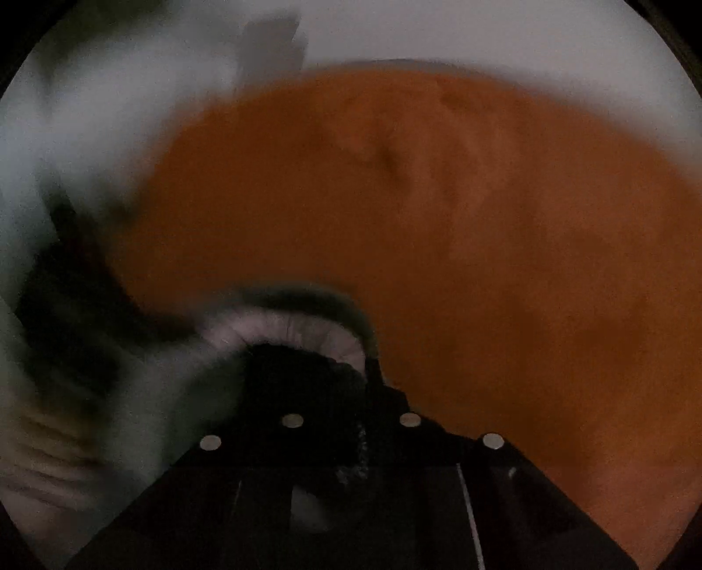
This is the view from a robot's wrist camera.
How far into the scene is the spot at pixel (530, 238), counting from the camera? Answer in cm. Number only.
18.5
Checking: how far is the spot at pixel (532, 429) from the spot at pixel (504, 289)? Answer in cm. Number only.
10.1
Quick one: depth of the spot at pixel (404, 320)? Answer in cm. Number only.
18.6
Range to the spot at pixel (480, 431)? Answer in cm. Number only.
13.6
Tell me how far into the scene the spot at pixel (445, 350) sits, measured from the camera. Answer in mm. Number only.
168
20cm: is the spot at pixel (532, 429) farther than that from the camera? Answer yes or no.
No.
